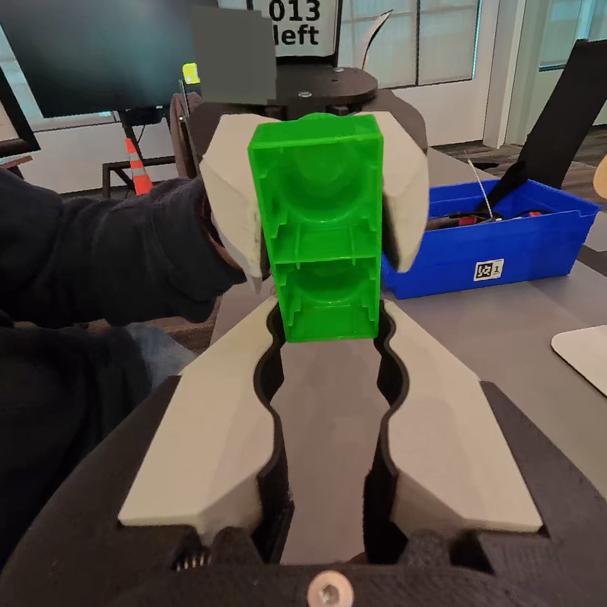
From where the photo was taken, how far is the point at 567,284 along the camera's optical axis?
1.716ft

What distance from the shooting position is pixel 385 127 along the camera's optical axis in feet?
0.526

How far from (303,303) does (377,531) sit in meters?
0.220

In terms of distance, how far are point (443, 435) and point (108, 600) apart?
0.205ft

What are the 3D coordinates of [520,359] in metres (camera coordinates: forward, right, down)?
(0.398, 0.244, 0.066)

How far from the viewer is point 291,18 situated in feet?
0.633

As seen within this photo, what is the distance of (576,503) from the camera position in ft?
0.194

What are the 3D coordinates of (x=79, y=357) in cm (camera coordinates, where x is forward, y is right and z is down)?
(40.4, -23.1, 6.0)

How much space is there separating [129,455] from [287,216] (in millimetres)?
68

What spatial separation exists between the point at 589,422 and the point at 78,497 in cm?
39.3

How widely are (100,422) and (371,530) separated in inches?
10.93

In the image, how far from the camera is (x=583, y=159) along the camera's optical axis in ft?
12.548

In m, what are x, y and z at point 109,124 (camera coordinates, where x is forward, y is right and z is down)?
(4.456, -2.074, -1.886)

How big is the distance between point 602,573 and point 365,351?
1.328ft

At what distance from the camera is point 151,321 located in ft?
6.931

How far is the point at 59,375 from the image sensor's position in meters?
0.357

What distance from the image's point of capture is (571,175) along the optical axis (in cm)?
343.1

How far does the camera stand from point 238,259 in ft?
0.393
